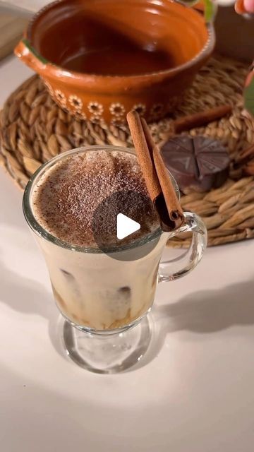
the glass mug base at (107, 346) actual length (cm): 5.7
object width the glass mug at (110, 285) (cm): 9.0
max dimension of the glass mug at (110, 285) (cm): 14.0
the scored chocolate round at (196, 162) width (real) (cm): 5.4
